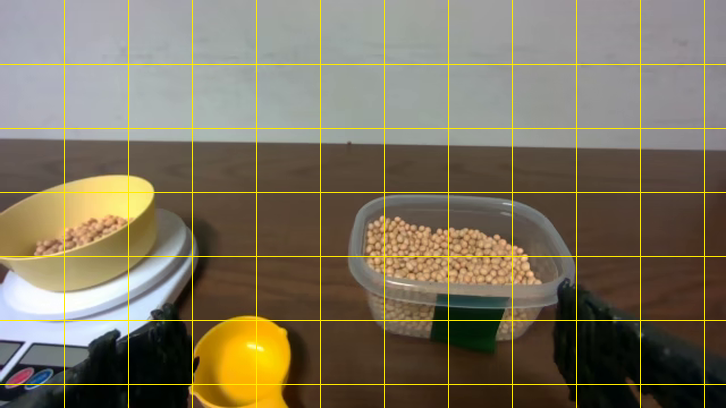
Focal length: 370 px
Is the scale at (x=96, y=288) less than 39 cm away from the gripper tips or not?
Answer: Yes
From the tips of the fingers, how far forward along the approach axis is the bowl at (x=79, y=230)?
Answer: 21.5 cm
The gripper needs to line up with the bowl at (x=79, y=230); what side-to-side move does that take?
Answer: Left 25.5 cm
